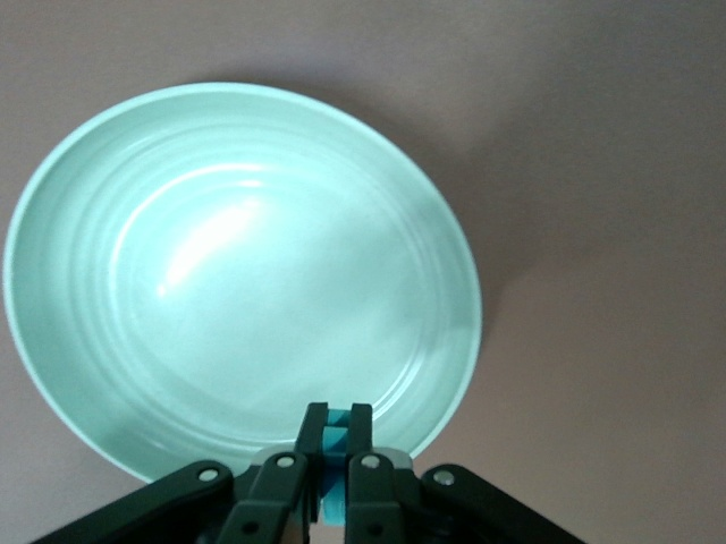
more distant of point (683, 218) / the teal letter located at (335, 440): point (683, 218)
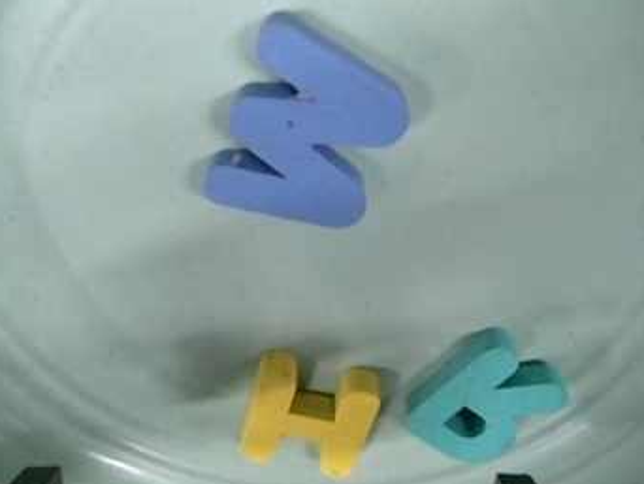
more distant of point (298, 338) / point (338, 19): point (298, 338)
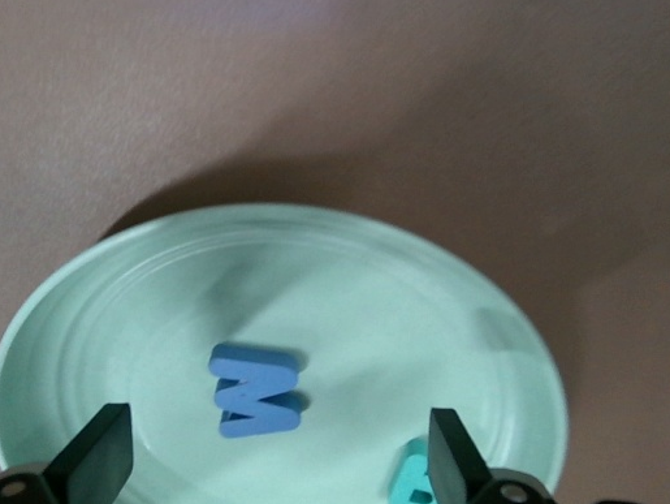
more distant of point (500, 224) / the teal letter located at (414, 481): teal letter located at (414, 481)
